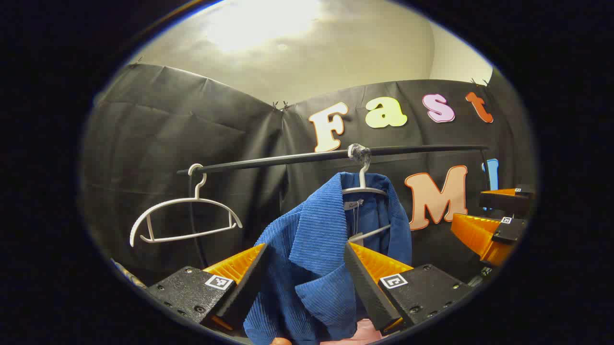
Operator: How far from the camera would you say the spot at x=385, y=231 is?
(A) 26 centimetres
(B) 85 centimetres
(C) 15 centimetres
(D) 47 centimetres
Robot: (A)
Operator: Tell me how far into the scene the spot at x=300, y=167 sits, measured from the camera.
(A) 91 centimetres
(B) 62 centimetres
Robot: (A)
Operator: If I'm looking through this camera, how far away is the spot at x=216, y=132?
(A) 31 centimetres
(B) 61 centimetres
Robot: (B)
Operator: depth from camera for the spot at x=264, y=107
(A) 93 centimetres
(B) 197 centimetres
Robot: (A)
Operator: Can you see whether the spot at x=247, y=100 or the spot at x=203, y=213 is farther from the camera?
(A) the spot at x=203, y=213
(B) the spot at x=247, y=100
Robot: (B)
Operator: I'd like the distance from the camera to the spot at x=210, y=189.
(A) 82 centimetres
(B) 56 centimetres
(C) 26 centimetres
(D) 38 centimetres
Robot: (B)
